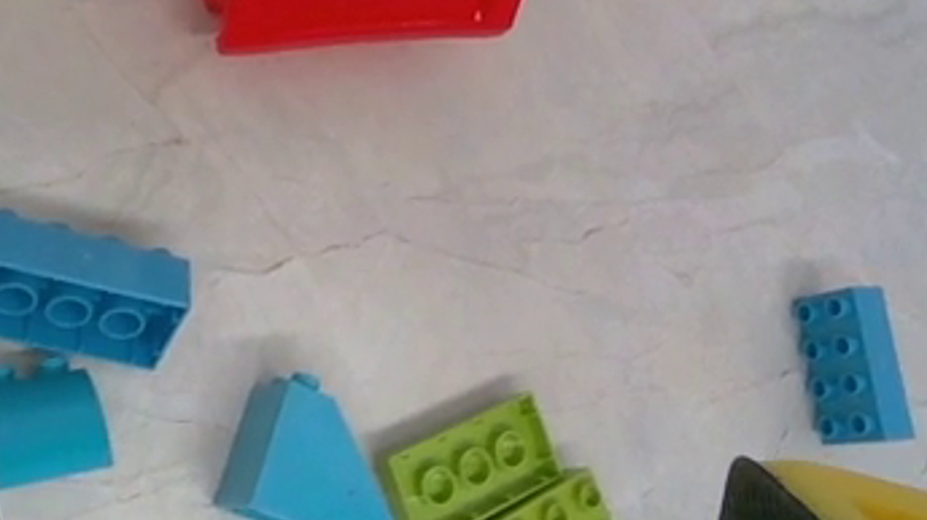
Which side of the blue wedge at (305, 470) would you tap to send it away from the middle of the picture, right or left? Return JSON.
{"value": "right"}

Suppose a calibration error shifted a marker from the blue wedge at (305, 470) to the small blue block at (852, 367). In which direction is the shift, right or left? Return JSON.
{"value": "right"}

